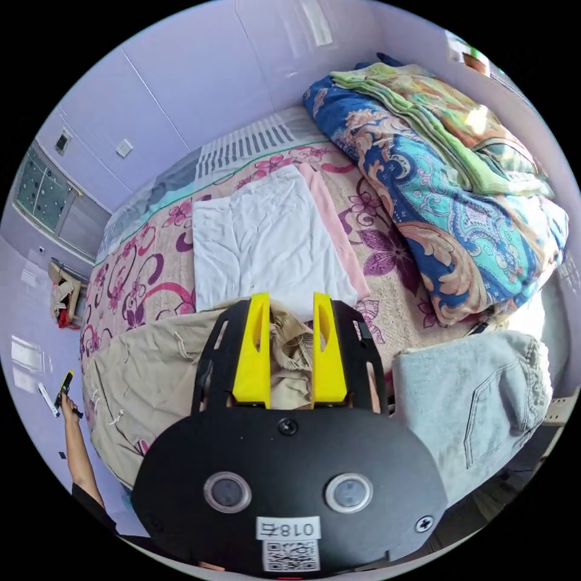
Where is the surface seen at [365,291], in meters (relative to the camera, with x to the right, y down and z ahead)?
(0.116, -0.008, 0.255)

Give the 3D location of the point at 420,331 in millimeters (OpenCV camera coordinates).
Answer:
(215, 60, 237)

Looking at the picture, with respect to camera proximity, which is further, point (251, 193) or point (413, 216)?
point (251, 193)

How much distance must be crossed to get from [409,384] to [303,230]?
29.0cm

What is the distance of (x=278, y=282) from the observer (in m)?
0.263

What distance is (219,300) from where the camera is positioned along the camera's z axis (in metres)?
0.294

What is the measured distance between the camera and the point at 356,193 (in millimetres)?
332

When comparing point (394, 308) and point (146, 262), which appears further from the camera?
point (146, 262)

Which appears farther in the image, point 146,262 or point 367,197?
point 146,262

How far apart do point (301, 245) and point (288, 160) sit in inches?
13.82

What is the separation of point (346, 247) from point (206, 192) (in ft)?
1.696

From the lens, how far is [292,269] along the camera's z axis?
0.895 ft

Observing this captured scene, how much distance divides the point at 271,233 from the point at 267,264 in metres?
0.067

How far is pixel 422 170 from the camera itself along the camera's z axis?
0.193 meters

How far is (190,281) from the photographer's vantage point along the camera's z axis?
1.199 ft

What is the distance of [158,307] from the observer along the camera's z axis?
367mm

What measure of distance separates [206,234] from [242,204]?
109 mm

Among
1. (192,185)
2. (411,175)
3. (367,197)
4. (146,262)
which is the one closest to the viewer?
(411,175)

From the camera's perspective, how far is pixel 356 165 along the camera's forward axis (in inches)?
14.15

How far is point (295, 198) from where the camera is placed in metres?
0.327

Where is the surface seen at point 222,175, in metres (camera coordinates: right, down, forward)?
(-0.258, -0.444, 0.503)

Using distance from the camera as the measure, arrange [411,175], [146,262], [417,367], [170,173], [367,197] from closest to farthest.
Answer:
[417,367]
[411,175]
[367,197]
[146,262]
[170,173]

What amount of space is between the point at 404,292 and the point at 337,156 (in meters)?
0.424
